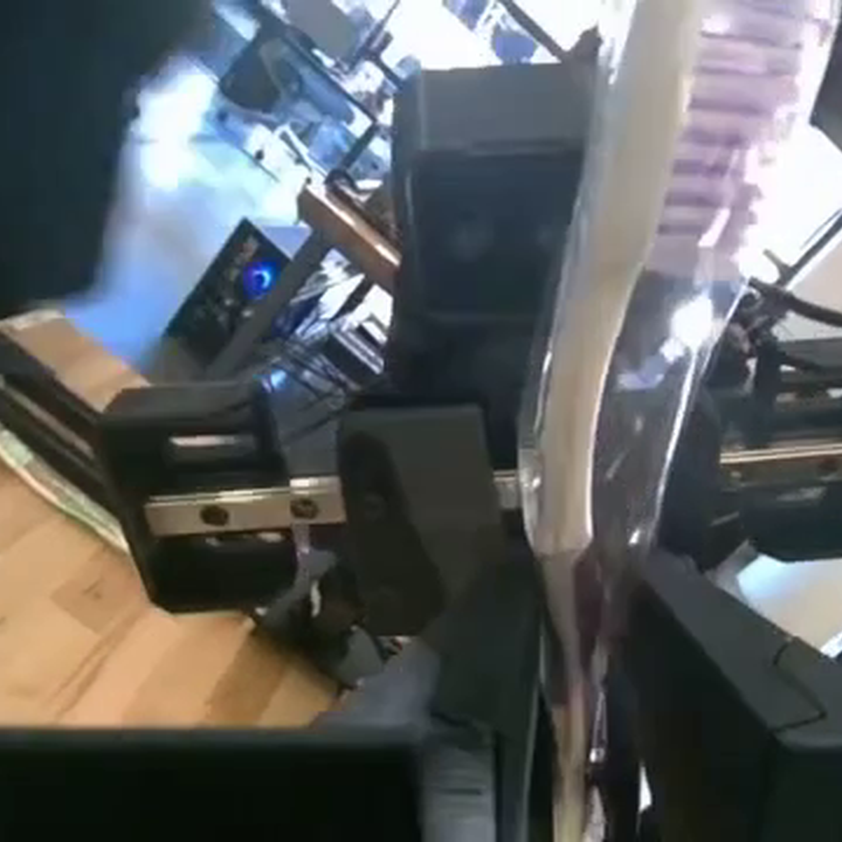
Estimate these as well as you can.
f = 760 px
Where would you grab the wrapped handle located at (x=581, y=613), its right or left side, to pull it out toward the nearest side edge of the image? right
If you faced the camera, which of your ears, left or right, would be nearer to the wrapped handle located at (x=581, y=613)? left
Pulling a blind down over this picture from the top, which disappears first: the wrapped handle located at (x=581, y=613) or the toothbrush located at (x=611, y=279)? the toothbrush
